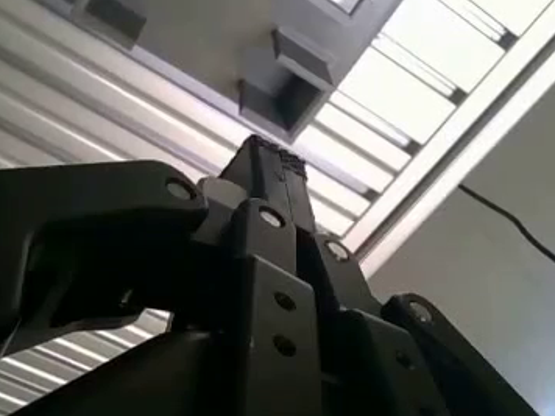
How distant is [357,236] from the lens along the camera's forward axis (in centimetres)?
40.8

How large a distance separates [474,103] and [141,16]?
7.71 inches

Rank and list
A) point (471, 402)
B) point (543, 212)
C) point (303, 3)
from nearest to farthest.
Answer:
point (471, 402)
point (303, 3)
point (543, 212)

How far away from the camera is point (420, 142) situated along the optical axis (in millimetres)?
373

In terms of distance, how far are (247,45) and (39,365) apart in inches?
11.50

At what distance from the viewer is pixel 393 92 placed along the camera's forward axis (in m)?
0.36

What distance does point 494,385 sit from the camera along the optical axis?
0.10 meters

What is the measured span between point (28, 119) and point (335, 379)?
0.31 metres

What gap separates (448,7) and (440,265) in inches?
48.99

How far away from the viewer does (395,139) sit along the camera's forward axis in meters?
0.38

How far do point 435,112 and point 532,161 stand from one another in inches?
43.78

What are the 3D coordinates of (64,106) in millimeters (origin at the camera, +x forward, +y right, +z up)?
(347, -122, 58)

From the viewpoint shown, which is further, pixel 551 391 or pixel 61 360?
pixel 551 391

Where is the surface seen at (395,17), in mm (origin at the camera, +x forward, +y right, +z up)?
(332, 63, 102)

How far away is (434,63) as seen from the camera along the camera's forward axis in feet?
1.14

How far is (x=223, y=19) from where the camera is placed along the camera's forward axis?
0.32 meters

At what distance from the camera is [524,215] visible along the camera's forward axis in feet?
4.77

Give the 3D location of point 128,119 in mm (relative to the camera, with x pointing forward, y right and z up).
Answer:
(354, -87, 52)

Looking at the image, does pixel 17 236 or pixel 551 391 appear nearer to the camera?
pixel 17 236

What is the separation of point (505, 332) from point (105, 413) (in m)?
1.74

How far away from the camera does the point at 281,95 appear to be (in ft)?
1.12

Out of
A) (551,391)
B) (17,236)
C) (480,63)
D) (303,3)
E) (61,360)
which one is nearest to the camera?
(17,236)
